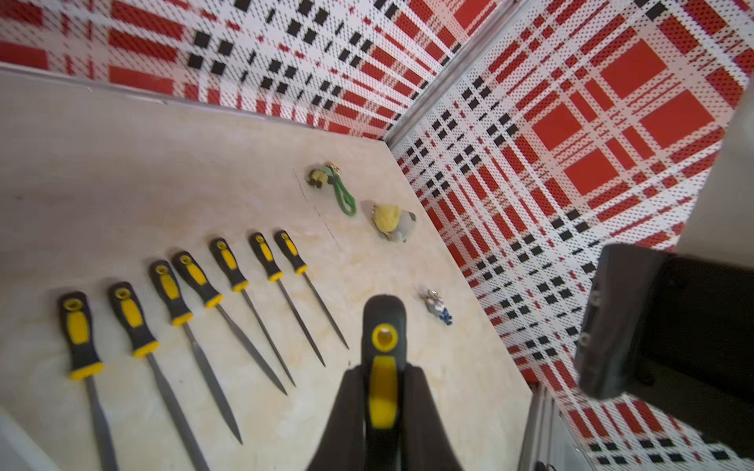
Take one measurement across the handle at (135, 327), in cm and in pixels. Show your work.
Actual span ≈ 6.2 cm
Opposite edges: (115, 283), (148, 353)
Span in the image = √((148 − 115)² + (353 − 283)²) = 77 px
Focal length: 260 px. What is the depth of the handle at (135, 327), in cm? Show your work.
Depth = focal length × actual span / span in the image = 260 × 6.2 / 77 = 20.9 cm
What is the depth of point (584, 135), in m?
0.57
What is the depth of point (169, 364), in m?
0.23
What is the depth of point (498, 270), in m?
0.72
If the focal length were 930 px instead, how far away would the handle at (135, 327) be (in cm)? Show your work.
Depth = focal length × actual span / span in the image = 930 × 6.2 / 77 = 74.9 cm
